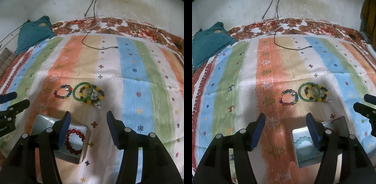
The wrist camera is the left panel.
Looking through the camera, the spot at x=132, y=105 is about 10.0 inches away.
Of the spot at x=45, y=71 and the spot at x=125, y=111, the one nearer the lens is the spot at x=125, y=111.
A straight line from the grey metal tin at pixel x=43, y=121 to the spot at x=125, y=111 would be 9.5 inches long.
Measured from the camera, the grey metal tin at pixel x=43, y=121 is 8.4 inches away.
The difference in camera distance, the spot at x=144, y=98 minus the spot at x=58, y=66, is -4.4 inches.
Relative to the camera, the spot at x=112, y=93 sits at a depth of 11.0 inches.
